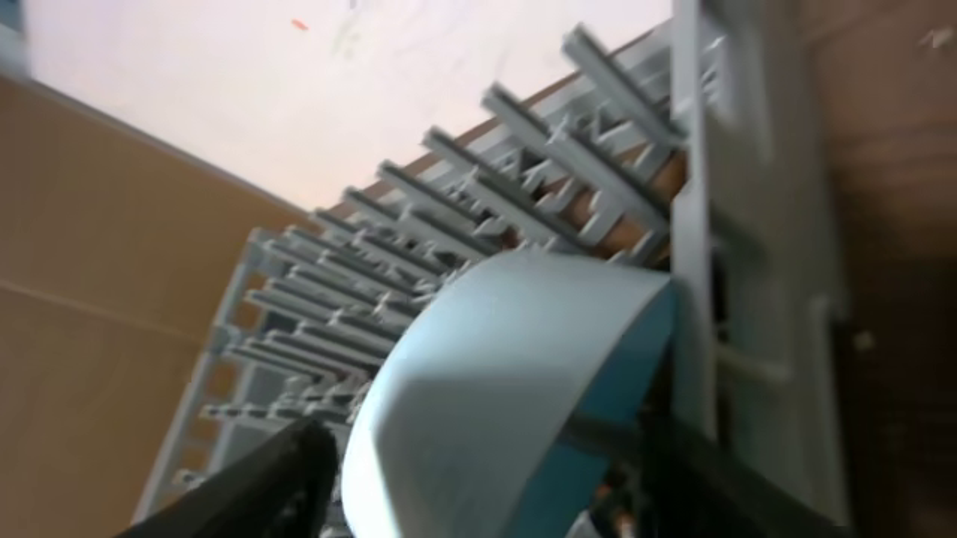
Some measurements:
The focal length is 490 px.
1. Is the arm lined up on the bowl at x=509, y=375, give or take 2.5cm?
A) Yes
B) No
A)
